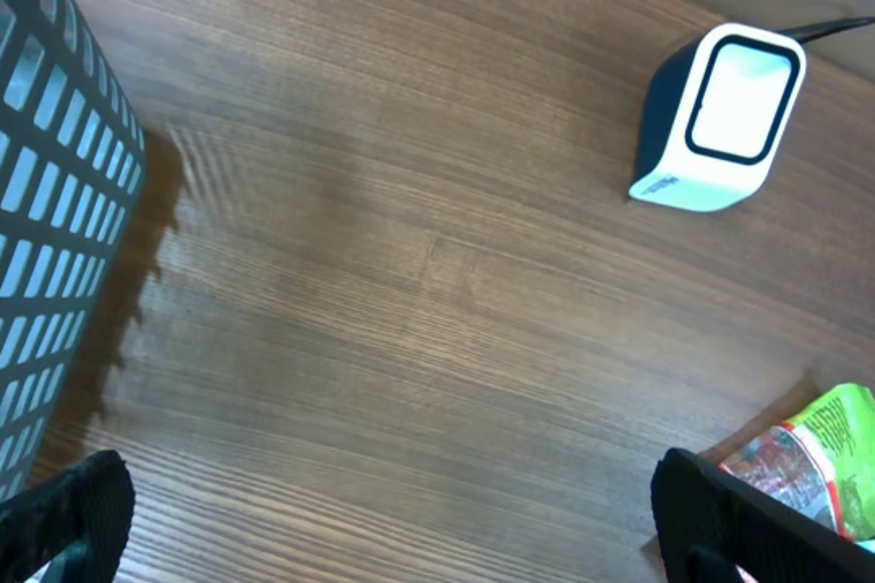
What's the left-right separation from the fingertips to the white barcode scanner at (x=726, y=81)?
Answer: right: 0.243 metres
Tell me whether the jaws would still fall short of the white barcode scanner at (x=726, y=81) once pushed 0.2 metres along their axis. (yes/no)
Answer: yes
